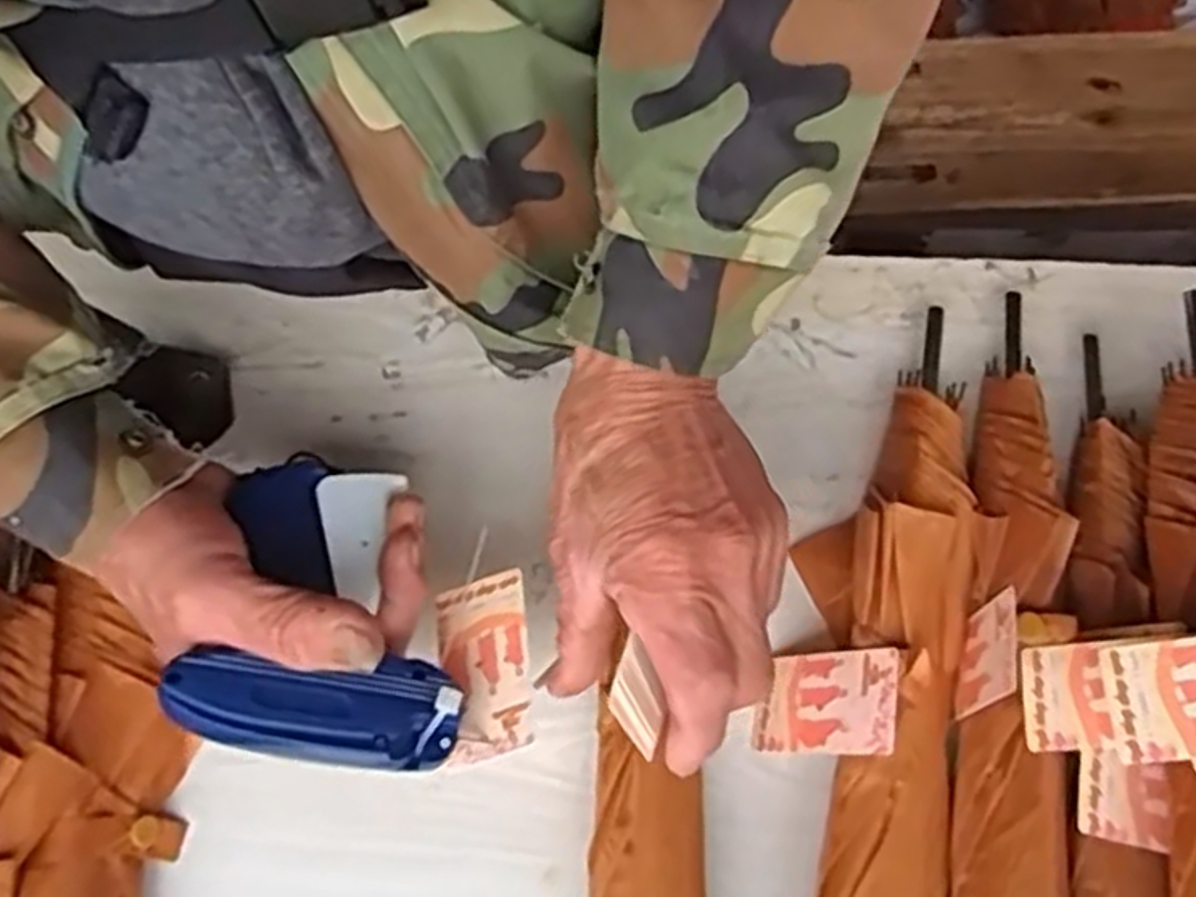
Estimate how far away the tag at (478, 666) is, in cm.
43.4
